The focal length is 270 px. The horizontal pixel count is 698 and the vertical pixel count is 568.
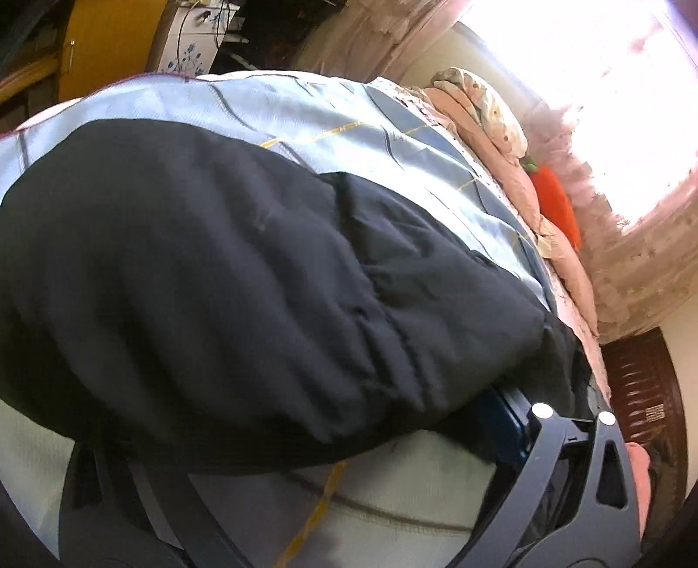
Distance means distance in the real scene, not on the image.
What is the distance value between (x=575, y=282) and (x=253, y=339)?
1167mm

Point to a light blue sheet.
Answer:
(306,118)

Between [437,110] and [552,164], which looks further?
[552,164]

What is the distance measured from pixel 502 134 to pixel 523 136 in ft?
0.49

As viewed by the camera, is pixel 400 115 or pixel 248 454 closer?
pixel 248 454

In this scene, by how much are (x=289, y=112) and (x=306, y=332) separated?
221mm

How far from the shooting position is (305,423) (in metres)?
0.06

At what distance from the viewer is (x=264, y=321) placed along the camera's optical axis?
0.07m

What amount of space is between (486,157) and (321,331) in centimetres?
94.8

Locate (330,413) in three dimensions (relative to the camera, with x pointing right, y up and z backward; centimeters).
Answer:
(-0.5, -3.8, -6.9)

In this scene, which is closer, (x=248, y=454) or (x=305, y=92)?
(x=248, y=454)

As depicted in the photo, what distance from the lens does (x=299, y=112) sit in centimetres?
22.1

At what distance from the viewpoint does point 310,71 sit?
3.545 feet

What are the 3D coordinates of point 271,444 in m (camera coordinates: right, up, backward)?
(-0.022, -0.046, -0.062)

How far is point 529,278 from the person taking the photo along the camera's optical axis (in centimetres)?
40.1

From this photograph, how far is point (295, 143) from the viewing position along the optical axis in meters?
0.19

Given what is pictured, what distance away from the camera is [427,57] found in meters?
0.92

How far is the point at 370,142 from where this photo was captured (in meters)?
0.27

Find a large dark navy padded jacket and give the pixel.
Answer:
[218, 262]
